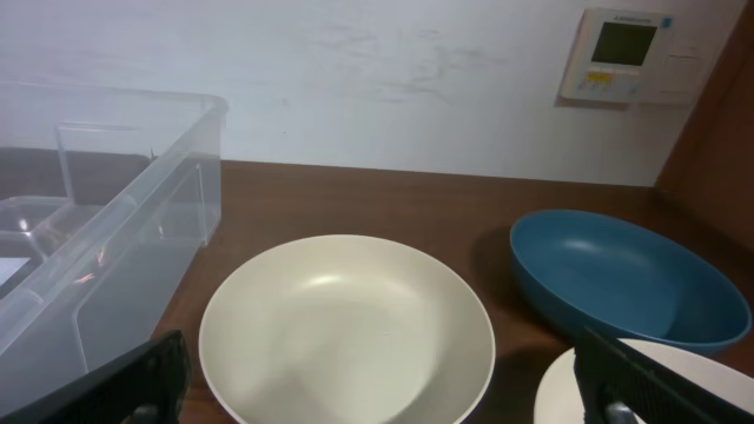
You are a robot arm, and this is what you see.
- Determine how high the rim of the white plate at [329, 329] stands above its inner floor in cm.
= 5.0
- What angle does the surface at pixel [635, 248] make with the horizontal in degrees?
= 69
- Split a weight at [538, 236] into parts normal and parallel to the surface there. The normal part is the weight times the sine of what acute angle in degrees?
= 27
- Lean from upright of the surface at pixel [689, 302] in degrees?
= 22
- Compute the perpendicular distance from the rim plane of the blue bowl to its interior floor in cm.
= 5.1
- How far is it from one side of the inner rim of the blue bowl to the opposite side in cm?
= 19.0
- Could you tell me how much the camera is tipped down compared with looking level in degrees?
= 29
